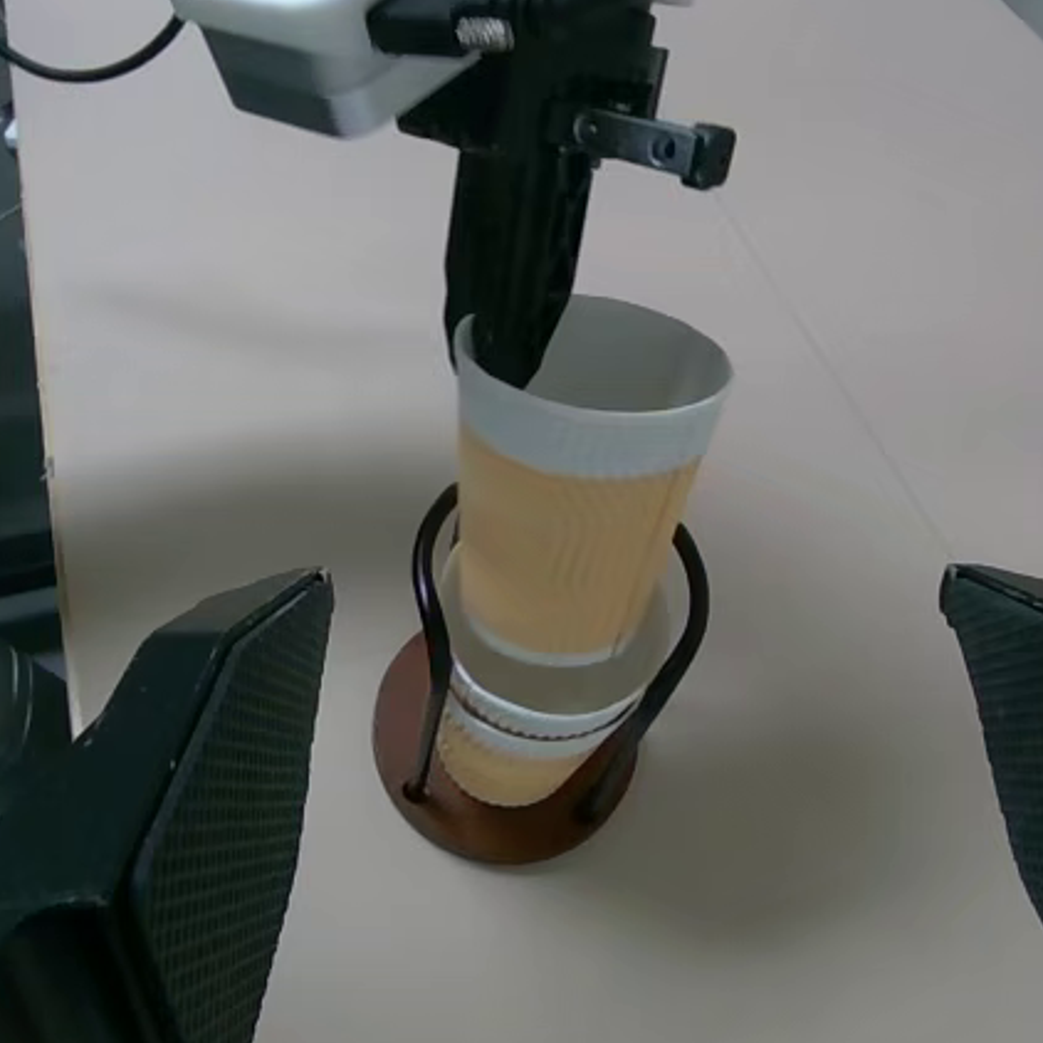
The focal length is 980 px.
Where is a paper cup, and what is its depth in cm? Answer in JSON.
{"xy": [579, 463], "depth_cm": 22.6}
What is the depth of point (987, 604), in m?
0.10
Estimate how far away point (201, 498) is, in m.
0.43
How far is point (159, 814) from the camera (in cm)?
6.2
